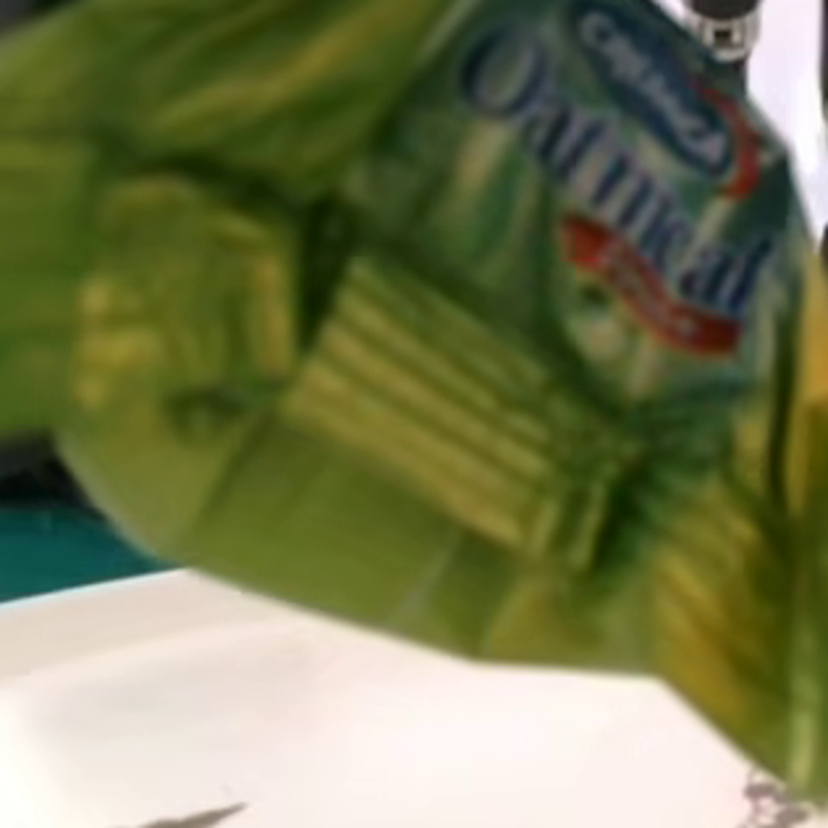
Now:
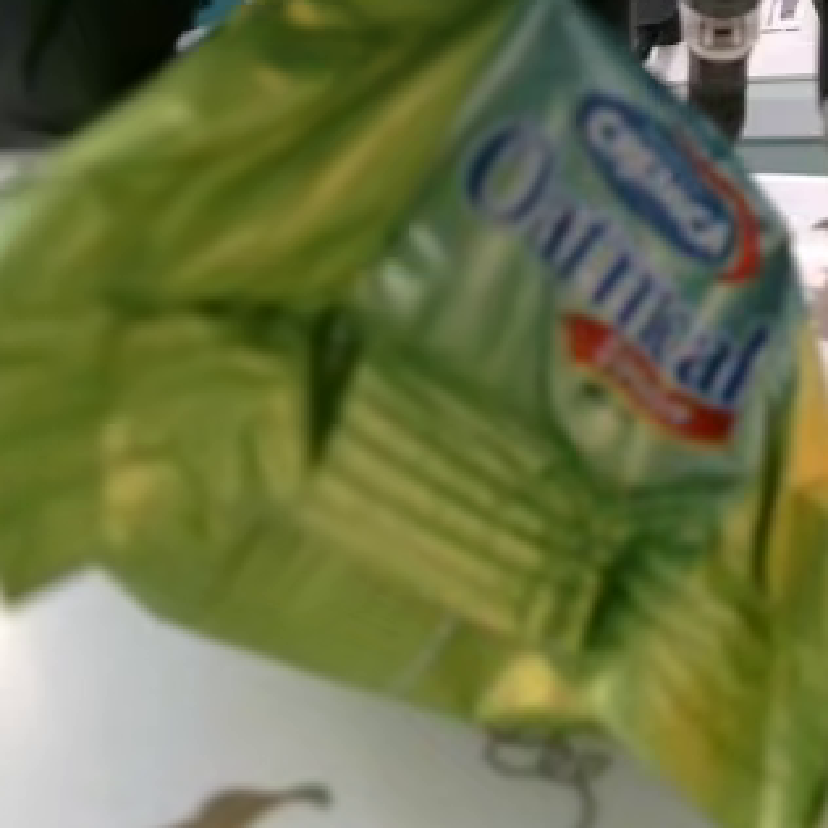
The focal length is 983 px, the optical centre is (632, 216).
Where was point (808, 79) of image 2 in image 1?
hidden
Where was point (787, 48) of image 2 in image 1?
hidden
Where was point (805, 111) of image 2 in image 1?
hidden
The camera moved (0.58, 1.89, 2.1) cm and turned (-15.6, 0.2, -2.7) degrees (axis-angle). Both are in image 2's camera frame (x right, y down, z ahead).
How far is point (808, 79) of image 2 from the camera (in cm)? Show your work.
In image 1: hidden, so can't triangulate
Depth by eye ≈ 47.9 cm
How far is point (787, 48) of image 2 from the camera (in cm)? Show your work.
In image 1: hidden, so can't triangulate
Depth by eye ≈ 48.8 cm
